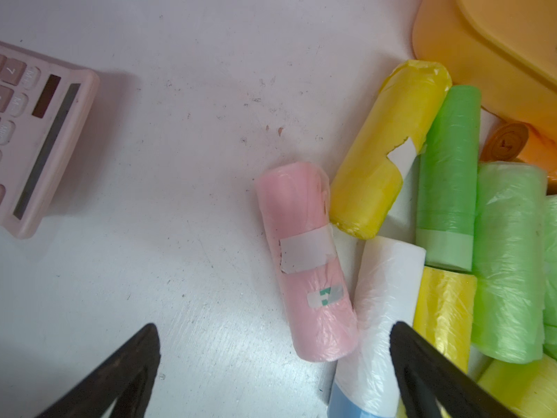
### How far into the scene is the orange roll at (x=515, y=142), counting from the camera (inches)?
about 8.3 in

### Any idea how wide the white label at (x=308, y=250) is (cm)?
about 2.4 cm

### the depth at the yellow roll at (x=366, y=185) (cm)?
about 17.7 cm

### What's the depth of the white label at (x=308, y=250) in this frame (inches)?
about 6.4 in

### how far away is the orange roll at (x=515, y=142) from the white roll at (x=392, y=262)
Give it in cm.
about 16.0 cm

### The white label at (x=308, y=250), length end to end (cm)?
about 4.0 cm

